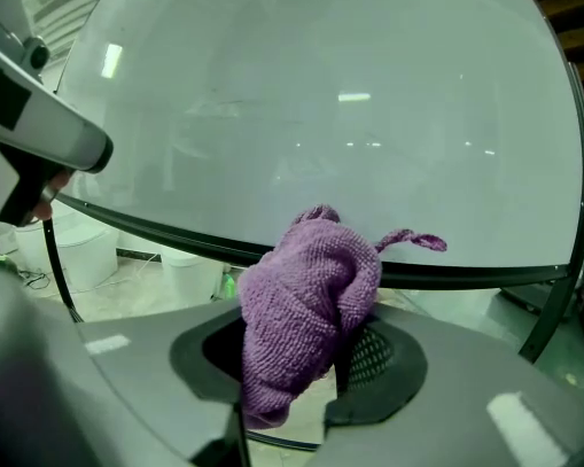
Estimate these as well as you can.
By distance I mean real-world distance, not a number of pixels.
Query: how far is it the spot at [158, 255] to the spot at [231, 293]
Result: I get 32.1 in.
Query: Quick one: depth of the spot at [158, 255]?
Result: It's about 54.0 in away.
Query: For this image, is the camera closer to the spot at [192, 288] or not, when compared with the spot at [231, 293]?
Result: Yes.
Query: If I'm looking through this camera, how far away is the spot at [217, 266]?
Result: I'd say 47.1 in.
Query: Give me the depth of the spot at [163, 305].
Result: The camera is 41.2 in from the spot at [163, 305].
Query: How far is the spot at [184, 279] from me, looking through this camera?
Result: 36.7 in from the camera.
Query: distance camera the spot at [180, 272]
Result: Looks like 35.6 in.
